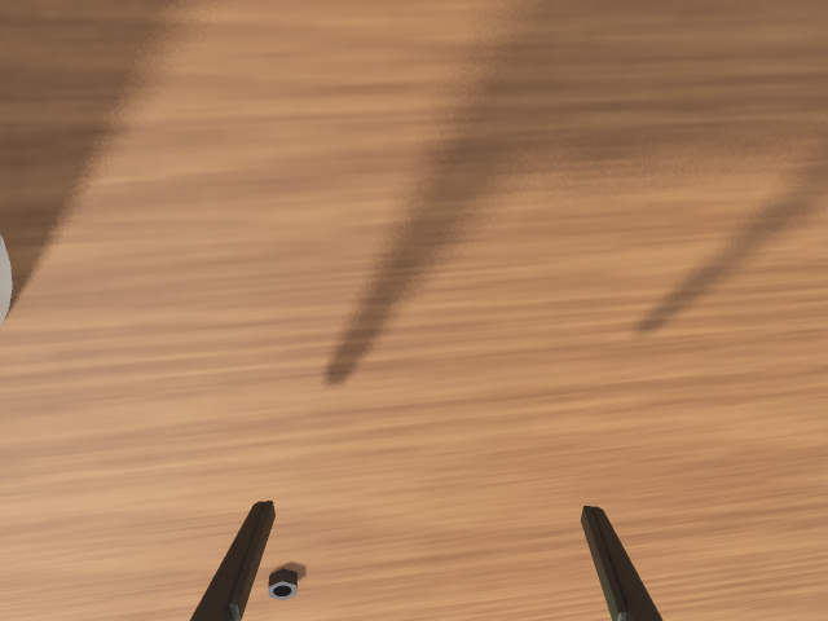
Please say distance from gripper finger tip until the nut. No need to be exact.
8 cm

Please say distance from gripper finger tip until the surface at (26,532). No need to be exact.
13 cm

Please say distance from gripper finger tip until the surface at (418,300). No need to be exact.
5 cm

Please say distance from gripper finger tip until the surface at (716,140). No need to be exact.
12 cm

